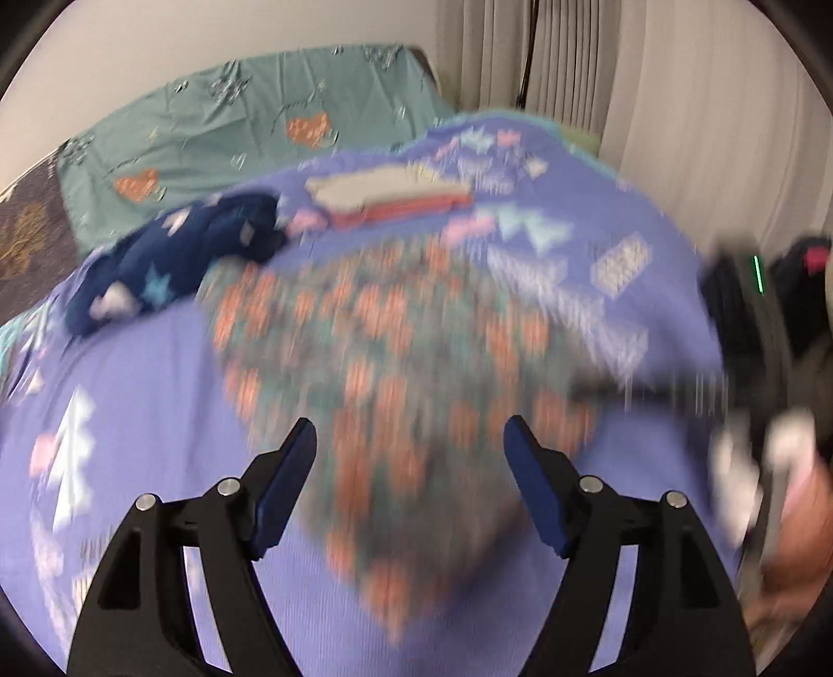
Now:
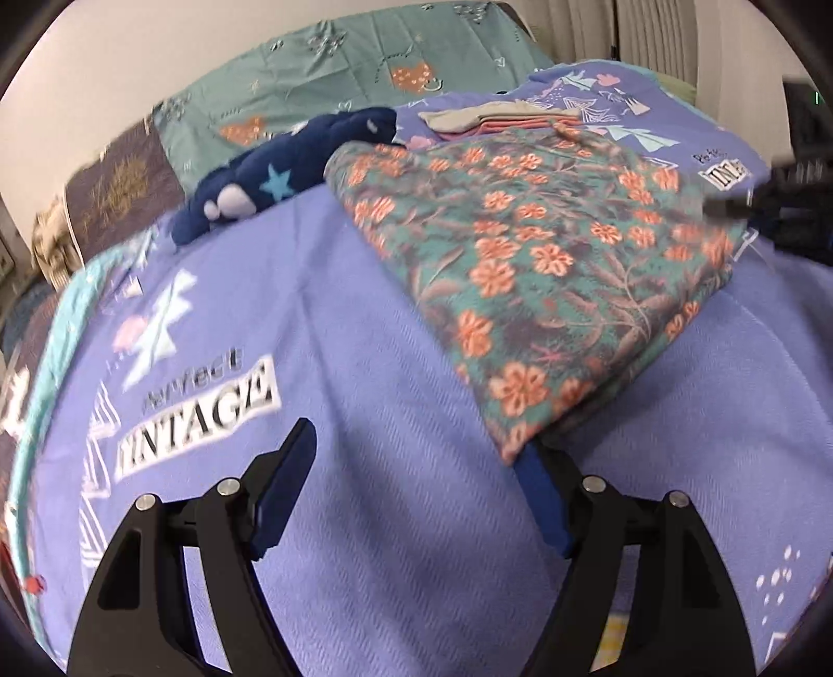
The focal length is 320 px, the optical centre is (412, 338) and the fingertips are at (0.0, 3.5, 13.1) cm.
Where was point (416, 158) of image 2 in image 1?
[283, 294]
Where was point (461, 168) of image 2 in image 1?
[325, 318]
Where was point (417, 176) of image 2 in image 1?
[283, 331]
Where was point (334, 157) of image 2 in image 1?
[204, 287]
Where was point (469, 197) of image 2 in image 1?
[332, 371]
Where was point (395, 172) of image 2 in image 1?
[261, 323]
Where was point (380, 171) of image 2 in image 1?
[246, 319]
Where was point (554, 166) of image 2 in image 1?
[419, 318]
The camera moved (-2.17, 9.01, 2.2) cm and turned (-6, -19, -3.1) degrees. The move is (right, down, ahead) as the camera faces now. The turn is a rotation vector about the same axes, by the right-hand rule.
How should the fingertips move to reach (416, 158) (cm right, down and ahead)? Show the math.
In image 1: (283, 294)
Lens distortion: too large to triangulate
Depth by eye ≈ 25.7 cm
Right of the camera ≈ 0.3 cm
Down from the camera ≈ -16.3 cm
From the fingertips = (right, down, depth) − fingertips = (0.3, -16.3, 25.7) − (0.0, 3.5, 13.1) = (0.3, -19.8, 12.6) cm
Between the fingers? no
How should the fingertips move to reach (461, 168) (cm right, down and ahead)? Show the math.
In image 1: (325, 318)
Lens distortion: too large to triangulate
Depth by eye ≈ 22.7 cm
Right of the camera ≈ 3.8 cm
Down from the camera ≈ -13.6 cm
From the fingertips = (right, down, depth) − fingertips = (3.8, -13.6, 22.7) − (0.0, 3.5, 13.1) = (3.8, -17.1, 9.6) cm
Between the fingers? no
